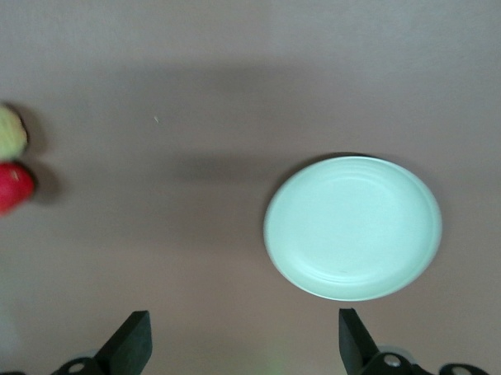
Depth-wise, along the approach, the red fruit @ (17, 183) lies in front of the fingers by 292 millimetres.
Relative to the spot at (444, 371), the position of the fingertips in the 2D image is higher.
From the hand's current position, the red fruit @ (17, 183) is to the left.
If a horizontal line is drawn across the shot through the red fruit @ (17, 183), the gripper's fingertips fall below it.
